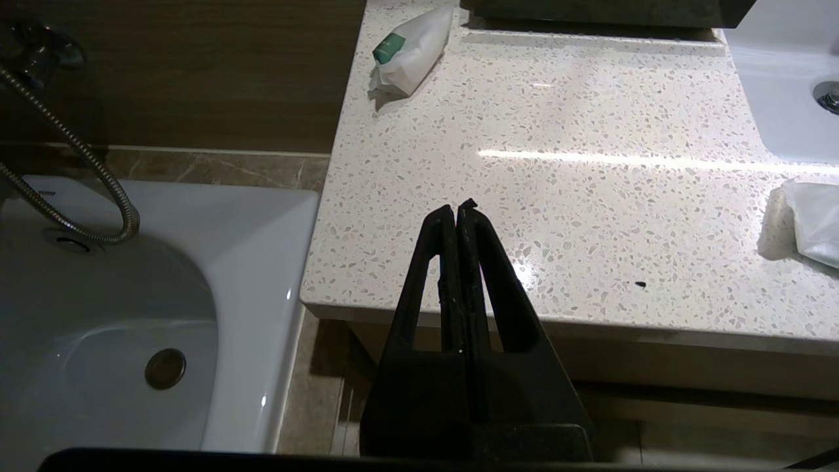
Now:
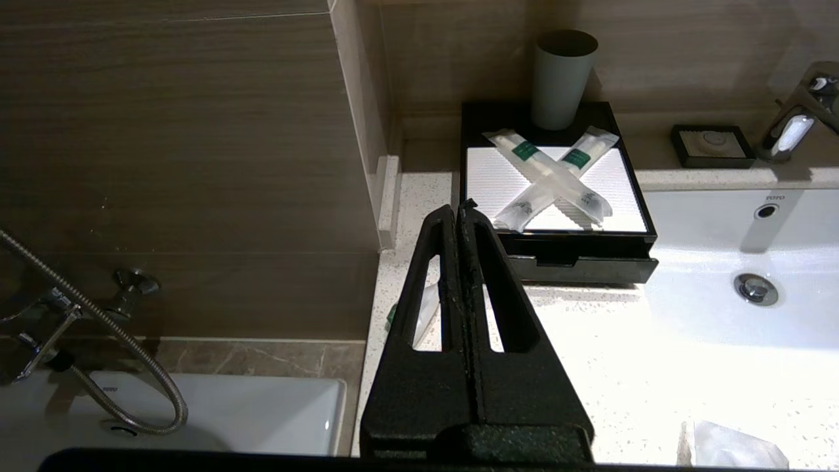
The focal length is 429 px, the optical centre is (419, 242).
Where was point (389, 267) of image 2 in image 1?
[379, 9]
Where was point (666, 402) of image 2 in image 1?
[752, 168]
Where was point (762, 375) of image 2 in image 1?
out of view
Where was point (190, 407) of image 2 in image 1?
[142, 214]
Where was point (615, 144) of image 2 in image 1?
out of view
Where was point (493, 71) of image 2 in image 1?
out of view
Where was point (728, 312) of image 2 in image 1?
[804, 121]
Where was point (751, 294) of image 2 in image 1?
[834, 103]
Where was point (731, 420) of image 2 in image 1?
out of view
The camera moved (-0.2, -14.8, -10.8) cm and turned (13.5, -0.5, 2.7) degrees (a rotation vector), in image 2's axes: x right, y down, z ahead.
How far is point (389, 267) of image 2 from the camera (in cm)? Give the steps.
Same point in image 1: (379, 9)
Lens distortion: small
Without the rotation = (379, 9) rotated by (-13.5, 0.5, -2.7) degrees = (379, 129)
Shift in y = 129 - 267 = -138 px
Pixels from centre = 129 - 242 = -113 px
Depth = (focal length * move down - pixels from centre * move ahead) / shift = (429 * (-14.8) - (-113) * (-10.8)) / (-138) = (-6349.2 - 1220.4) / (-138) = -7569.6 / (-138) = 54.9 cm
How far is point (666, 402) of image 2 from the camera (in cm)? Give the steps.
Same point in image 1: (752, 168)
Lens distortion: small
Without the rotation = (752, 168) rotated by (-13.5, 0.5, -2.7) degrees = (751, 254)
Shift in y = 254 - 402 = -148 px
Pixels from centre = 254 - 242 = 12 px
Depth = (focal length * move down - pixels from centre * move ahead) / shift = (429 * (-14.8) - 12 * (-10.8)) / (-148) = (-6349.2 - (-129.6)) / (-148) = -6219.6 / (-148) = 42.0 cm
